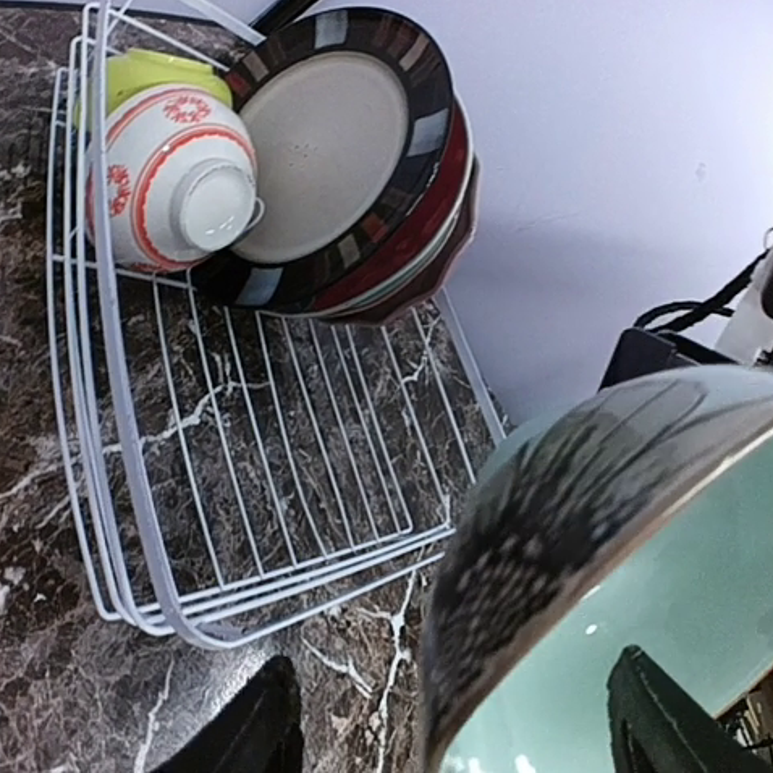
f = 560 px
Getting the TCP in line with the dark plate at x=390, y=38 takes 1.5 inches to the left and 6.6 inches up.
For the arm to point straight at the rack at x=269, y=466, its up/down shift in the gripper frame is 4.4 inches down.
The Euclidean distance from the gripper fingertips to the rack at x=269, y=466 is 11.8 inches.
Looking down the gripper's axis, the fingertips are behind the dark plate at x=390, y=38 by 12.1 inches.
